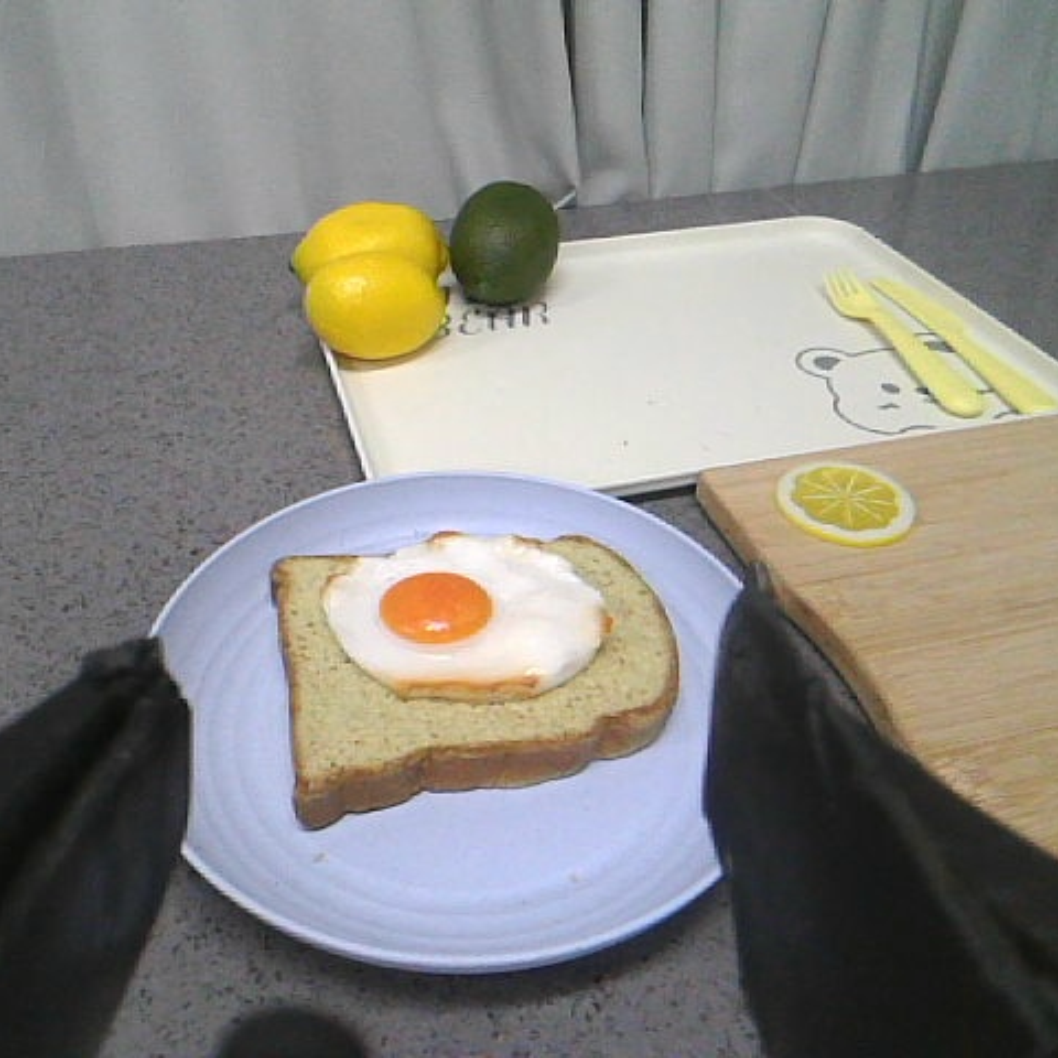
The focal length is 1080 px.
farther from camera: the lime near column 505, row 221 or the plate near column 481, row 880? lime
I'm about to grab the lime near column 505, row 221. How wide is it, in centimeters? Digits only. 6.4
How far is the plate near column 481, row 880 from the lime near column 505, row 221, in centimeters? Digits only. 40.2
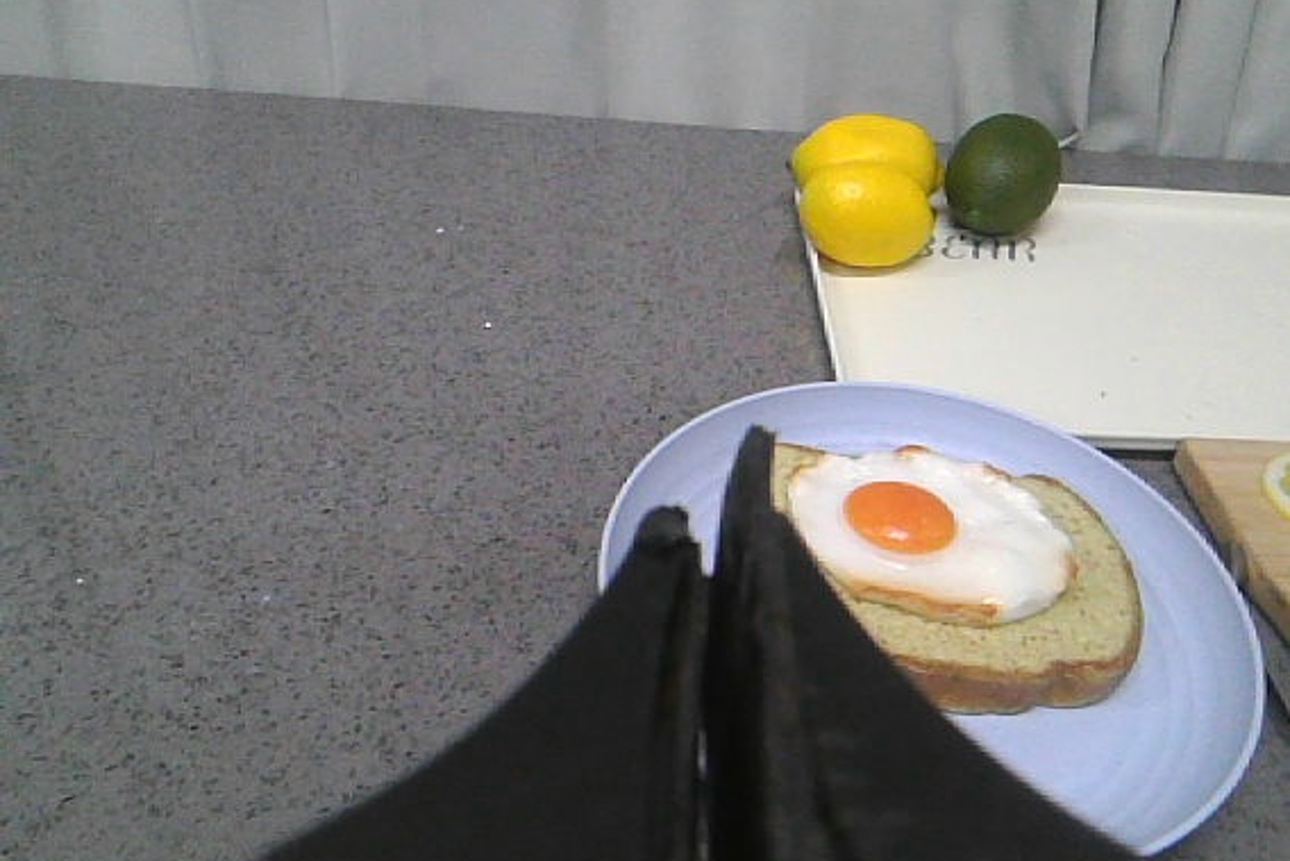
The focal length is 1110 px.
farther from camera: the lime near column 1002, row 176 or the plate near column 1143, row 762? lime
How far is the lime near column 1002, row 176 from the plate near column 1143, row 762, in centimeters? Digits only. 36.3
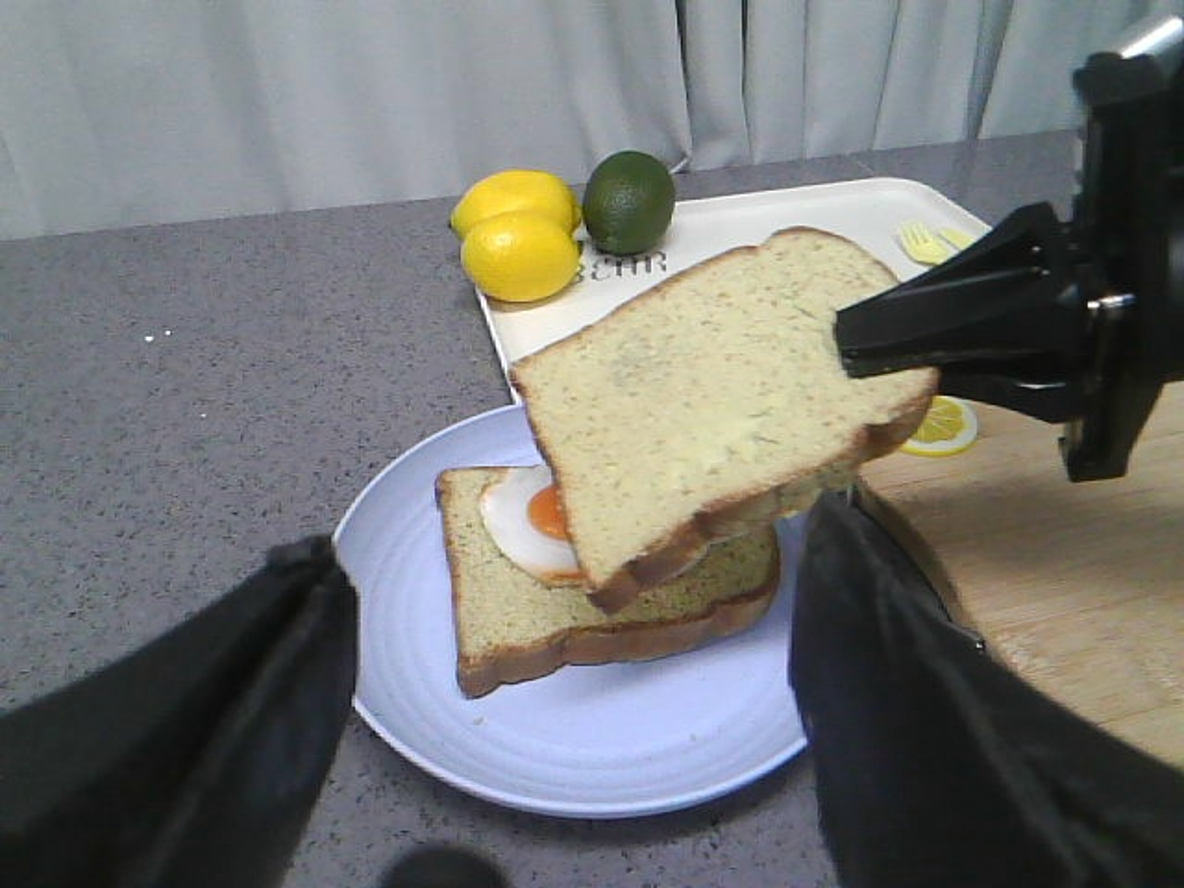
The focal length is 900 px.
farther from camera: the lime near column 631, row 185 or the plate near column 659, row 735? lime
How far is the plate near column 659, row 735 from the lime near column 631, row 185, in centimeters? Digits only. 39.6
